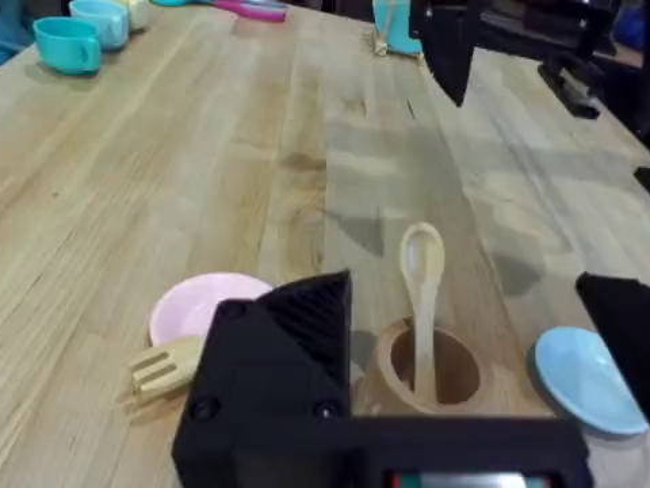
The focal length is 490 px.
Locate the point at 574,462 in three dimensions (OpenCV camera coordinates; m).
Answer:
(0.043, 0.038, 0.082)

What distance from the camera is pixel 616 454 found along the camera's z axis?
0.895 feet

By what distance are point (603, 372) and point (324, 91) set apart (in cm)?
42.7

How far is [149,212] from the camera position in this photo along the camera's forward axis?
364mm

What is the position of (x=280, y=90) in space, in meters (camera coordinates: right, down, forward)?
(-0.050, -0.176, 0.572)

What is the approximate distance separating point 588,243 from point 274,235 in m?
0.29

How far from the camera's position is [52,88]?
1.560 feet

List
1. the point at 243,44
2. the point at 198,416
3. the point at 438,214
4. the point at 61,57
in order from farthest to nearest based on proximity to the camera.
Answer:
the point at 243,44, the point at 61,57, the point at 438,214, the point at 198,416

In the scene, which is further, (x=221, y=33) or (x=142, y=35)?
(x=221, y=33)

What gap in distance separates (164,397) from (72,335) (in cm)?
6.5

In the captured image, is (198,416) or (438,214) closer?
(198,416)

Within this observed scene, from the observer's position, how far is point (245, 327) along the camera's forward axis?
132 millimetres

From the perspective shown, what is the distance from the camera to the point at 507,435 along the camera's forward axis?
3.45 inches

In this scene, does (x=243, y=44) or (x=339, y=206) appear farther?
(x=243, y=44)

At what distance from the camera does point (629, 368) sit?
137 millimetres

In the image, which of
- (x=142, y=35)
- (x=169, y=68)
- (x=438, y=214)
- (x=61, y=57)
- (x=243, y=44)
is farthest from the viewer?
(x=243, y=44)

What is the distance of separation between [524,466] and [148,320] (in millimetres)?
248

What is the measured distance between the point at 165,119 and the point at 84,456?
12.77 inches

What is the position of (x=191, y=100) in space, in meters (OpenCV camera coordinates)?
(-0.134, -0.144, 0.510)

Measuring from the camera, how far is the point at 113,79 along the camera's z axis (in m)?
0.51

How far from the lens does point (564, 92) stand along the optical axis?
743 millimetres

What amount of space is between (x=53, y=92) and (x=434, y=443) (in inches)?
19.68

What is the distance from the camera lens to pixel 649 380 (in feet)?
0.42
